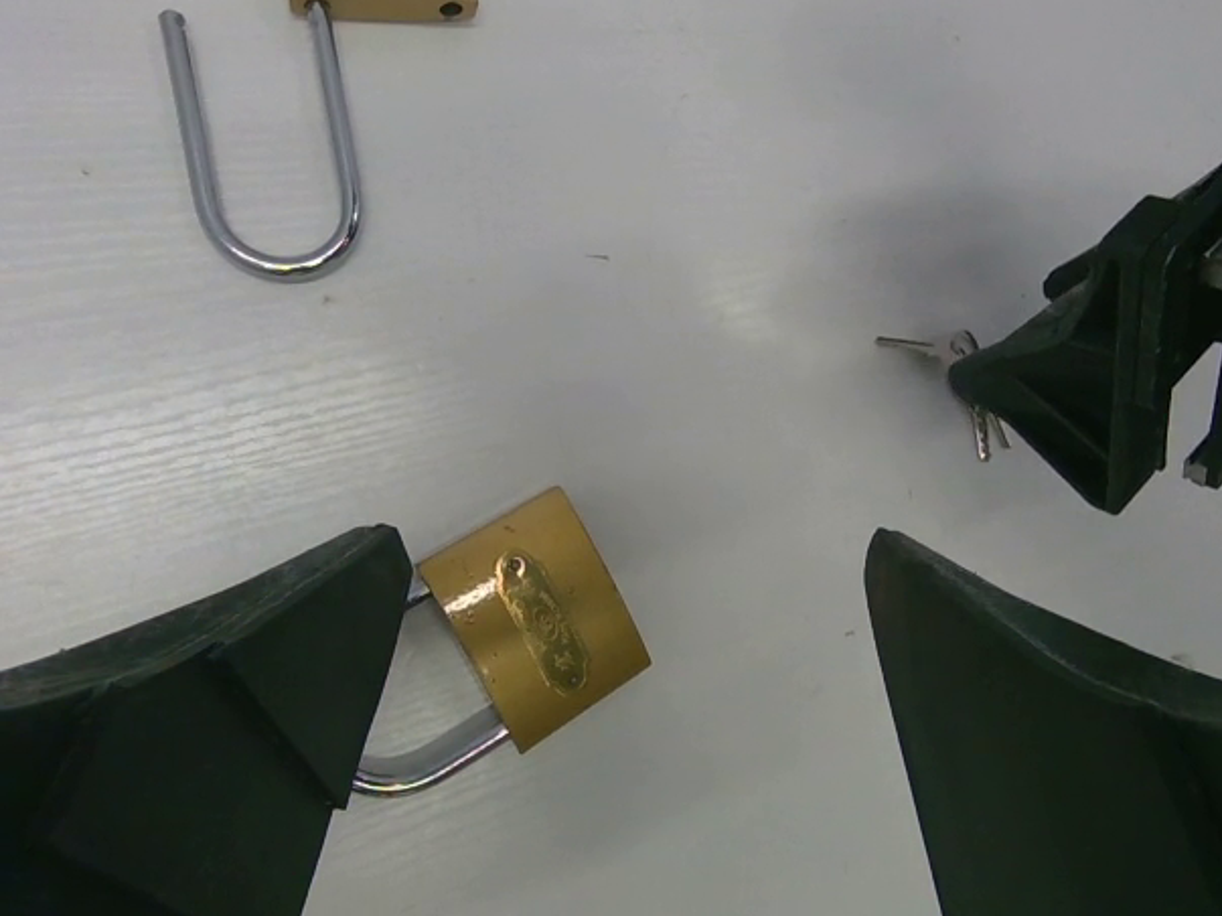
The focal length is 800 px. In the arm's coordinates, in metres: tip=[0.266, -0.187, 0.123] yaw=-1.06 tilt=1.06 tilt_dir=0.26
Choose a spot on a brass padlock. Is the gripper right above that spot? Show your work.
Brass padlock: pixel (390, 1)
Spot straight below the gripper: (511, 541)
Offset right in the image: about -0.043 m
Offset up in the image: about 0.166 m
Image right, in the arm's axes = (cos(yaw), sin(yaw)) = (cos(-1.06), sin(-1.06)) = (0.489, -0.872)
Image up, in the arm's axes = (-sin(yaw), cos(yaw)) = (0.872, 0.489)
Move = offset right * image right + offset up * image up = -0.043 * (0.489, -0.872) + 0.166 * (0.872, 0.489) = (0.124, 0.119) m
Target = tip + move = (0.266, -0.187) + (0.124, 0.119) = (0.390, -0.068) m
Distance to move = sqrt(0.124^2 + 0.119^2) = 0.172 m
Lined up (within 0.02 m)? 0.172 >= 0.02, so no
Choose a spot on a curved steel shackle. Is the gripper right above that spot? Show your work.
Curved steel shackle: pixel (304, 268)
Spot straight below the gripper: (511, 541)
Offset right in the image: about -0.062 m
Offset up in the image: about 0.079 m
Image right, in the arm's axes = (cos(yaw), sin(yaw)) = (cos(-1.06), sin(-1.06)) = (0.489, -0.872)
Image up, in the arm's axes = (-sin(yaw), cos(yaw)) = (0.872, 0.489)
Move = offset right * image right + offset up * image up = -0.062 * (0.489, -0.872) + 0.079 * (0.872, 0.489) = (0.039, 0.093) m
Target = tip + move = (0.266, -0.187) + (0.039, 0.093) = (0.305, -0.094) m
Distance to move = sqrt(0.039^2 + 0.093^2) = 0.101 m
Lined up (within 0.02 m)? 0.101 >= 0.02, so no
